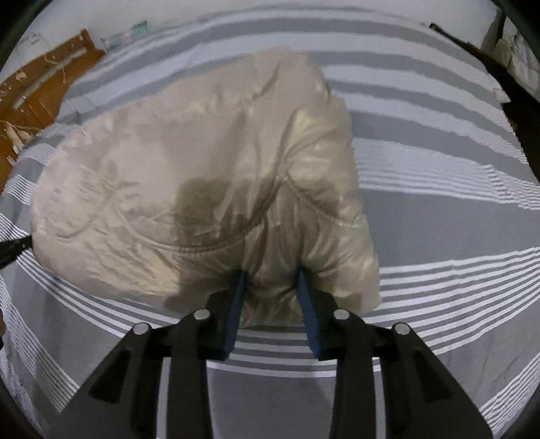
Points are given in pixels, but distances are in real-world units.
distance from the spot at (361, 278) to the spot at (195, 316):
3.9 inches
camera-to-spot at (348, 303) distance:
4.8 inches
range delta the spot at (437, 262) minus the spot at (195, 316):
3.6 inches
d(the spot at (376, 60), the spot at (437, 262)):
23.0 inches
